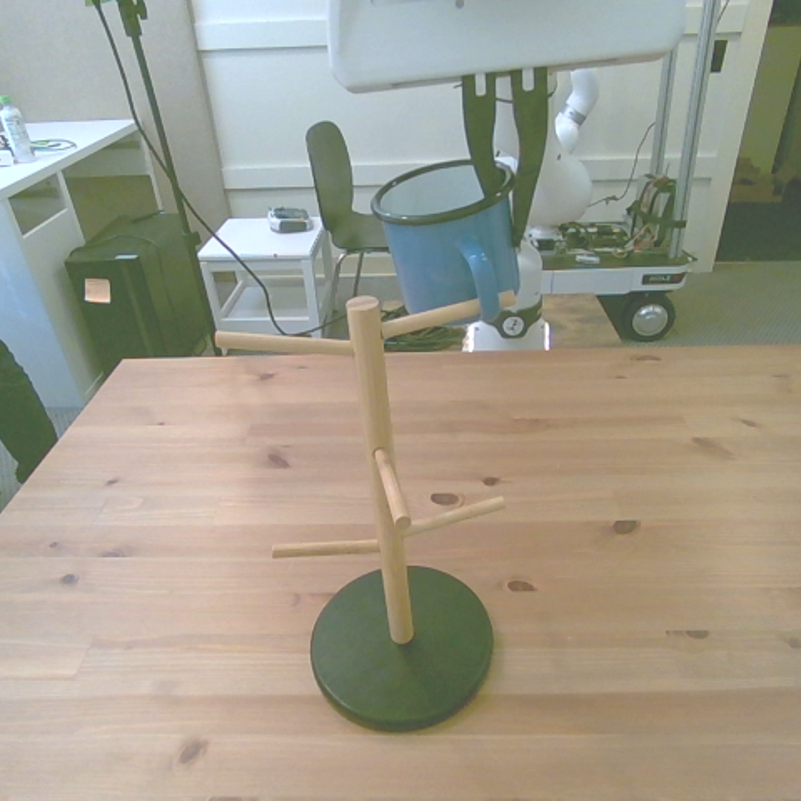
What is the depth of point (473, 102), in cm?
38.7
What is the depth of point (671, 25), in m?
0.36
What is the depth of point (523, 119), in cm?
38.7
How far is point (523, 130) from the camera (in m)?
0.39
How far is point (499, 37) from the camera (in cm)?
36.8
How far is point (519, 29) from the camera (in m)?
0.37
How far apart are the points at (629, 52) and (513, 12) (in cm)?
6.9
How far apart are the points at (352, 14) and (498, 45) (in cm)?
8.4
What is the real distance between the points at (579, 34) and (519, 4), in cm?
3.7
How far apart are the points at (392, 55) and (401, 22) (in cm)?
1.8
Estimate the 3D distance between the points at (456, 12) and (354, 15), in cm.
5.8
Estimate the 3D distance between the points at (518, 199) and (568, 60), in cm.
7.9
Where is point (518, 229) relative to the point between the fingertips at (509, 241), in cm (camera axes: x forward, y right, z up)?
-1.4, 0.3, 0.4
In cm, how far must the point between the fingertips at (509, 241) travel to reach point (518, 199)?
2.8
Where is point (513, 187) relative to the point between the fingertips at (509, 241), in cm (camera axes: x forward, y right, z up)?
-2.1, -0.1, 2.7
